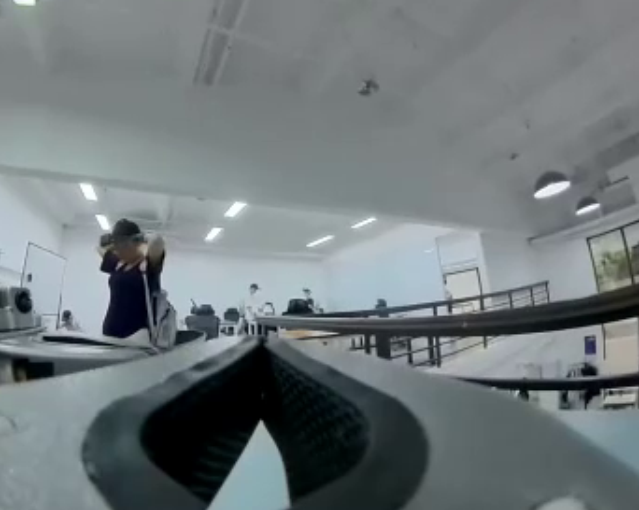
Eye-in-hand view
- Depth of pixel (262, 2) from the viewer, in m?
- 1.981 metres
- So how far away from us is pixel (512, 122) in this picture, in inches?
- 170.2 inches
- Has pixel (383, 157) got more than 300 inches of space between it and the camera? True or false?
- False
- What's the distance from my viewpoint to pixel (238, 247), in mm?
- 6865 millimetres
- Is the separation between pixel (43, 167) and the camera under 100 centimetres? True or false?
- False
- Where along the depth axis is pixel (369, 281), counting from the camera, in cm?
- 683.6 centimetres
